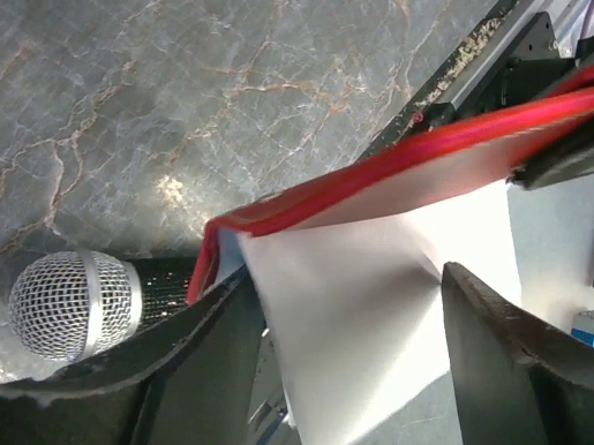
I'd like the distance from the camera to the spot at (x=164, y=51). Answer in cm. About 27.3 centimeters.
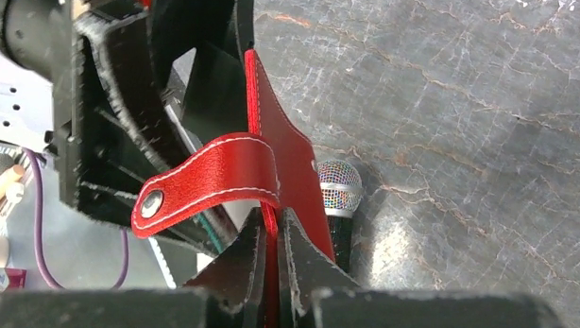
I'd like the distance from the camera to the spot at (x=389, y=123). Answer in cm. About 36.6 centimeters.
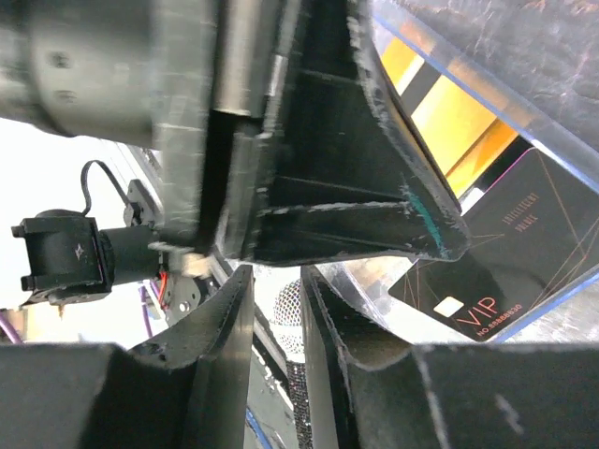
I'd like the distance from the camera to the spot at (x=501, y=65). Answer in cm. About 19.0 centimeters.
